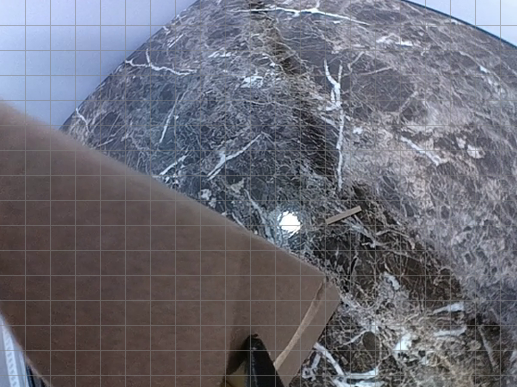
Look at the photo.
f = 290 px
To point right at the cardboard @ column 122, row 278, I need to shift 2.5 cm left and 4.6 cm up.
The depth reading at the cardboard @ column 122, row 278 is 6.0 cm.
